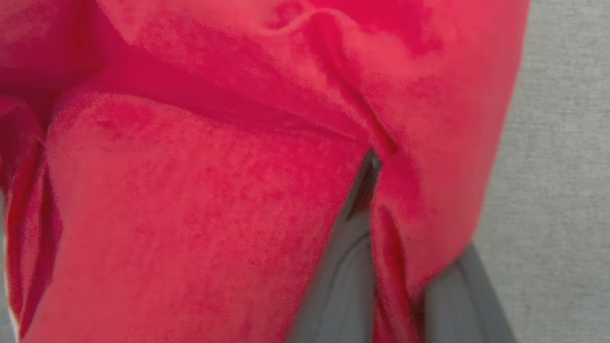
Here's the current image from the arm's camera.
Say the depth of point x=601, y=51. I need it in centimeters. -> Somewhere near 16.1 cm.
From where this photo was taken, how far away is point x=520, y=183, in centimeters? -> Roughly 16.6 cm from the viewpoint.
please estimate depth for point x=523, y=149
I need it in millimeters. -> About 166 mm from the camera.
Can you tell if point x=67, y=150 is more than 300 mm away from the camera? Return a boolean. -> false
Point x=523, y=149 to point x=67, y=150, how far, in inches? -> I'd say 7.1 in.
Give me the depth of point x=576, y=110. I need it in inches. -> I'd say 6.4 in.
